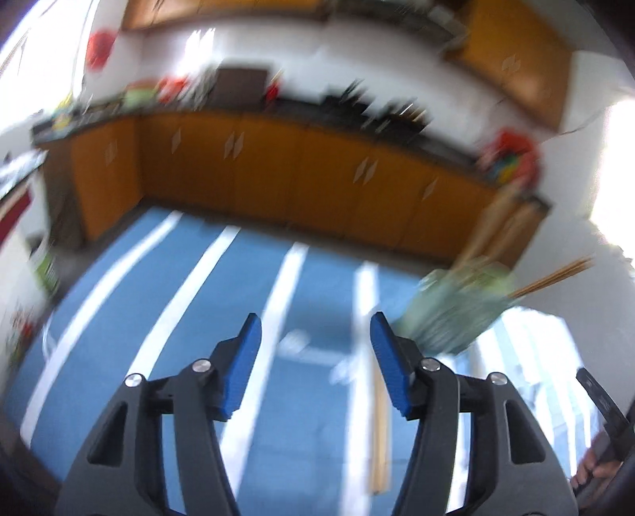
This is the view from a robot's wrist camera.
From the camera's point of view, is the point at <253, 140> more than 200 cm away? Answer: No.
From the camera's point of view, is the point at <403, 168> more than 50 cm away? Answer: Yes.
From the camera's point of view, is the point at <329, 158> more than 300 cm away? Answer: No.
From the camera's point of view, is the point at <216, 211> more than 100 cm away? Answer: Yes.
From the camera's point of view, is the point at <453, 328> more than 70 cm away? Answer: No.
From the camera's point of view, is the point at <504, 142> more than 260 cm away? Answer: No.
